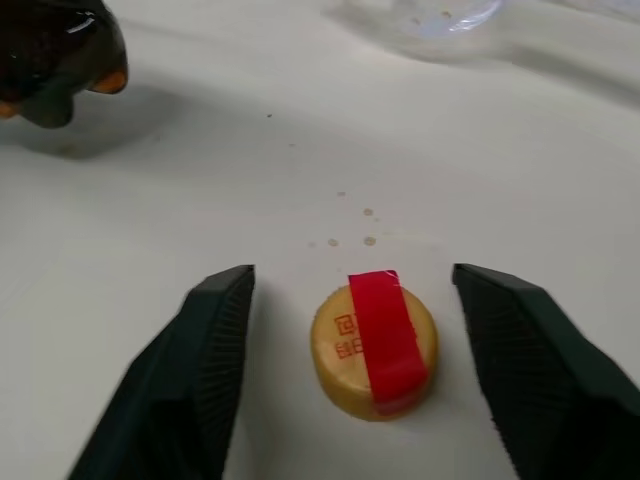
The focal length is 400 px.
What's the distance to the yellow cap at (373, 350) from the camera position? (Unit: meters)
0.087m from the camera.
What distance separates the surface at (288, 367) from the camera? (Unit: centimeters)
Around 10.1cm.
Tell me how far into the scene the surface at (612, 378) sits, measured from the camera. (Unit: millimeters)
61mm or so.
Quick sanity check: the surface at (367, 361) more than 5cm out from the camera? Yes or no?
Yes
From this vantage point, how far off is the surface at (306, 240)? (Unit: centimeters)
12.7cm or so.
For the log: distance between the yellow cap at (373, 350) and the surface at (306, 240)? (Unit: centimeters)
Looks like 5.0cm.
